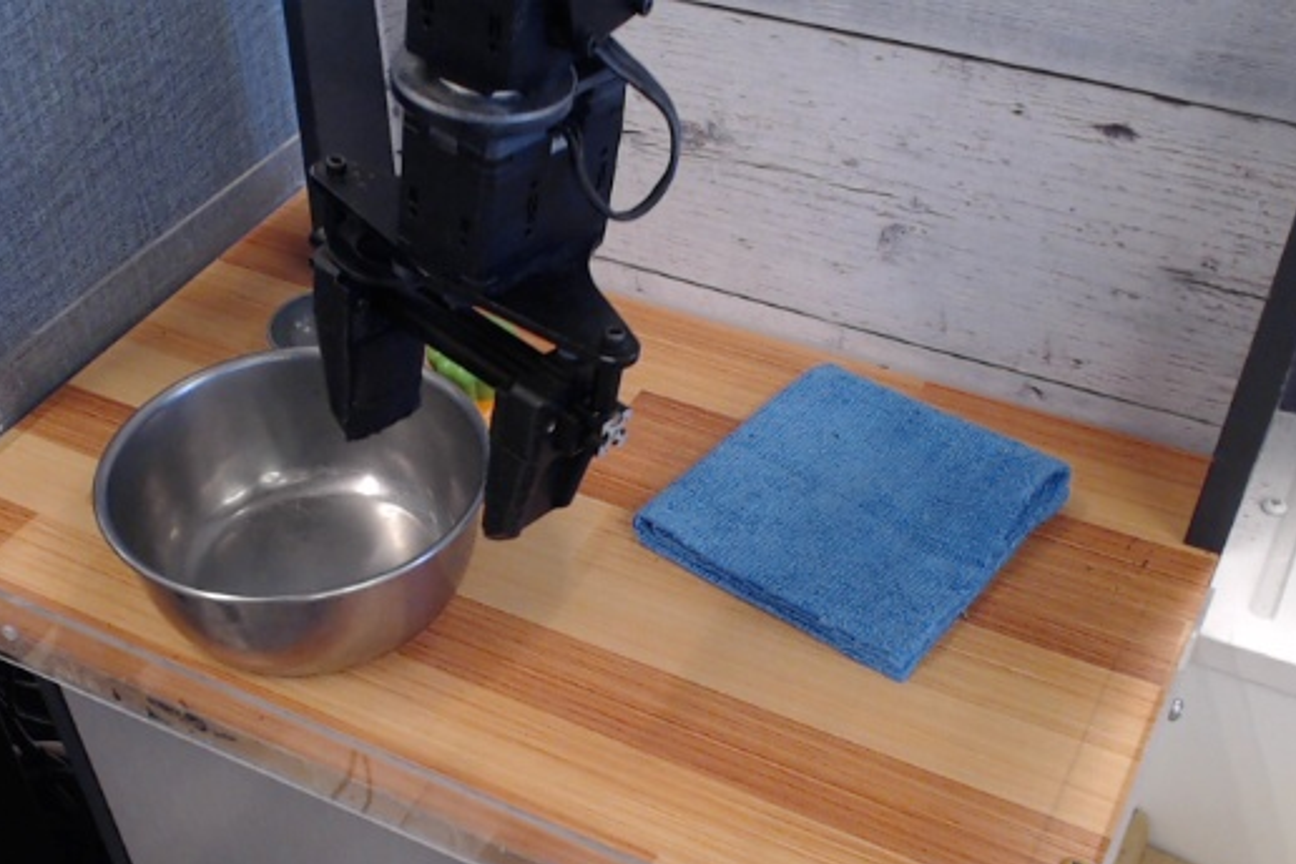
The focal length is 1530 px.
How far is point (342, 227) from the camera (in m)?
0.381
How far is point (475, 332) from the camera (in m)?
0.367
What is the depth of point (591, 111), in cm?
34.3
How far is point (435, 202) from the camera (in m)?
0.342
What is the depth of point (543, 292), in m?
0.350
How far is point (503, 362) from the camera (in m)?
0.361
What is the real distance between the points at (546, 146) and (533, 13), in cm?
3.4
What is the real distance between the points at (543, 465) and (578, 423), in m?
0.014
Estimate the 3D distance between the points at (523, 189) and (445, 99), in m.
0.031
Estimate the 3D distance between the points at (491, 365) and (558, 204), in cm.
4.1
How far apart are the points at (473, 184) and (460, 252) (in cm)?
1.8
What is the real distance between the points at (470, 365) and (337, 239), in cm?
4.9
